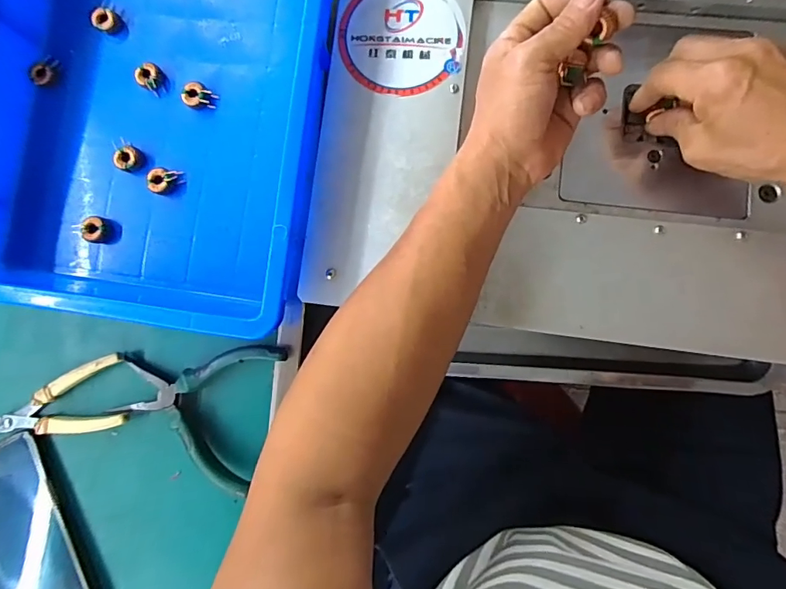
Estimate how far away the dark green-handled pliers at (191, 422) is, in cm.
37.2
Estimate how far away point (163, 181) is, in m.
0.387
